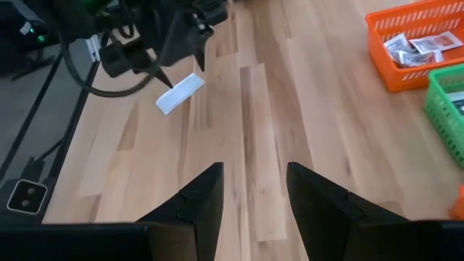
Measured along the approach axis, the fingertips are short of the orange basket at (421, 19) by 269 millimeters.
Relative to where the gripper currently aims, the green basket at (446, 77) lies 226 millimeters right and 20 millimeters up.
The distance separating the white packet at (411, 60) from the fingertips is 333 millimeters.
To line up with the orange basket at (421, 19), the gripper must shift right.
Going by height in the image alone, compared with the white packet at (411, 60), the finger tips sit lower.
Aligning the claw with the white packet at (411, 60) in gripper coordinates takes 230 millimeters right and 33 millimeters up.
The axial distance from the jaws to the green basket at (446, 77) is 171 millimeters.
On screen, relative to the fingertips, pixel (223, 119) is higher.
